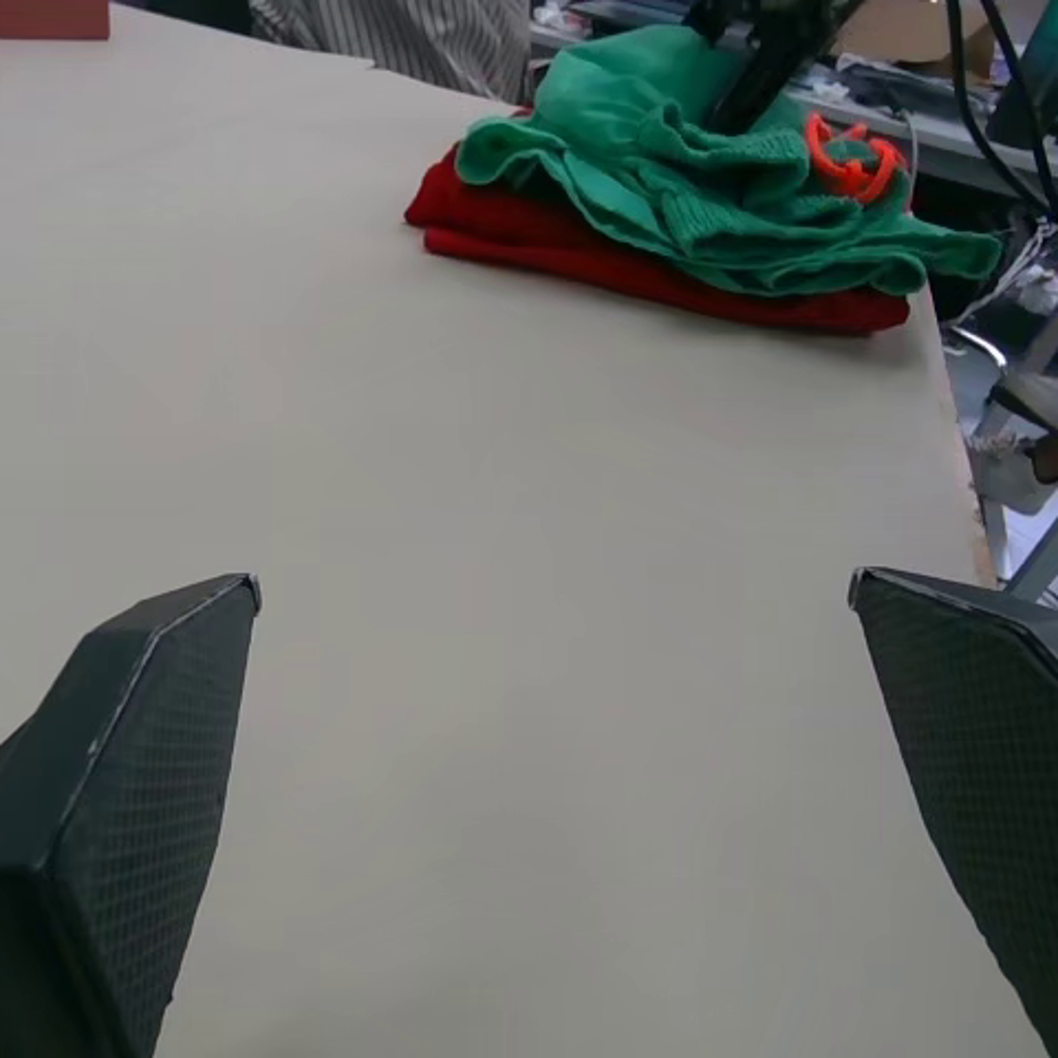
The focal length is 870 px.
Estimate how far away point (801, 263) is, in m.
0.360
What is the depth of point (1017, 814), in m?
0.071
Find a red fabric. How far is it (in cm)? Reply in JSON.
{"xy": [492, 225], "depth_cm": 39.6}
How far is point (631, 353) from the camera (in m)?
0.342
